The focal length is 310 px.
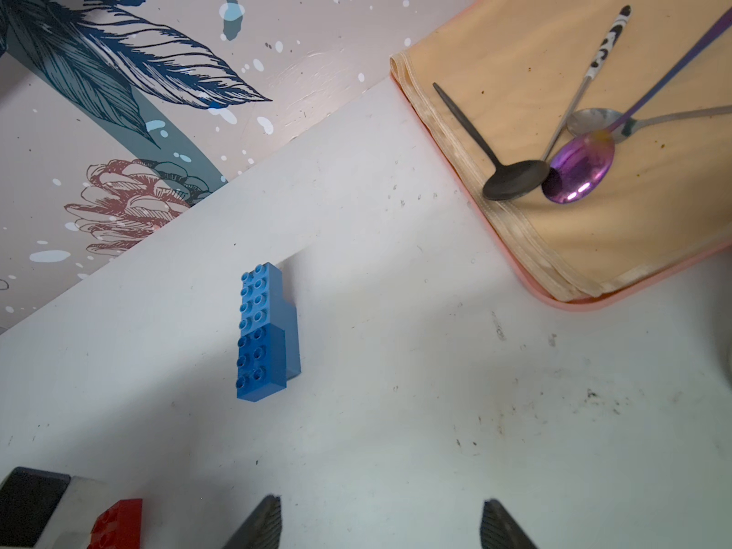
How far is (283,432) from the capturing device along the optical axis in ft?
0.797

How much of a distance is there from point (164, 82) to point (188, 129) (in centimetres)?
5.2

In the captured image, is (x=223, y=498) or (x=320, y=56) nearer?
(x=223, y=498)

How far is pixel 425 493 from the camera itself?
0.184 m

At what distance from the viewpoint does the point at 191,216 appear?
1.394ft

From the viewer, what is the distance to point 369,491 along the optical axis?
199mm

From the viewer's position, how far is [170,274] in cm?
39.9

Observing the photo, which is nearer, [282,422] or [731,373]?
[731,373]

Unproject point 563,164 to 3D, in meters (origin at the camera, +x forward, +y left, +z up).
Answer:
(0.193, -0.129, 0.067)

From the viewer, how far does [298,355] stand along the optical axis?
0.847 ft

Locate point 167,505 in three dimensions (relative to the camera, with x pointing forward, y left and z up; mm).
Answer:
(275, 170, -186)

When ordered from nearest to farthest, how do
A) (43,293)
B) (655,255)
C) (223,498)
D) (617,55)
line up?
(655,255) < (617,55) < (223,498) < (43,293)

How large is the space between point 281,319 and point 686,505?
25.4cm

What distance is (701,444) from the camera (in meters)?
0.135

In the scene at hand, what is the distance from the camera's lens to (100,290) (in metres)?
0.477

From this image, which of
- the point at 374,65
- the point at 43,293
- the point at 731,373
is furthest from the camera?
the point at 43,293

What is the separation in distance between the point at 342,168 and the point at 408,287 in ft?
0.477

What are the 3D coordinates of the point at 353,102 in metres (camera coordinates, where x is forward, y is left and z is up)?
(0.339, 0.012, 0.176)

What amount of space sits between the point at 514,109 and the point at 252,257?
0.276 m

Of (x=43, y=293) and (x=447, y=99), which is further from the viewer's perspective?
(x=43, y=293)

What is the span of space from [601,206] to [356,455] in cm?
21.7

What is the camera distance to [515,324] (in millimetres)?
189

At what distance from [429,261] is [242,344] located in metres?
0.155
